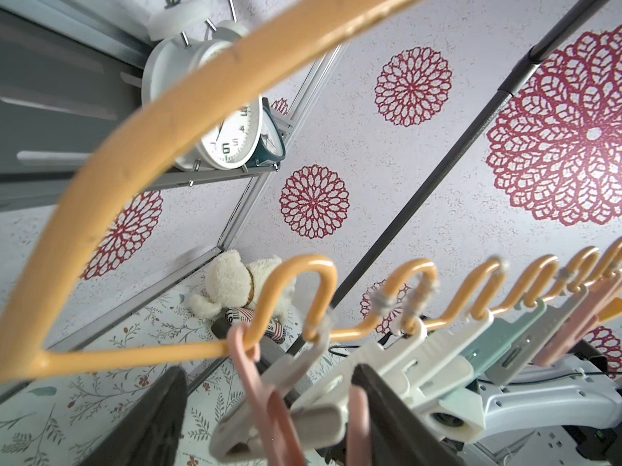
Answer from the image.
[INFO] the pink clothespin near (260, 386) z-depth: 3.5 inches
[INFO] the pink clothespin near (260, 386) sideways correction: left: 0.2 inches
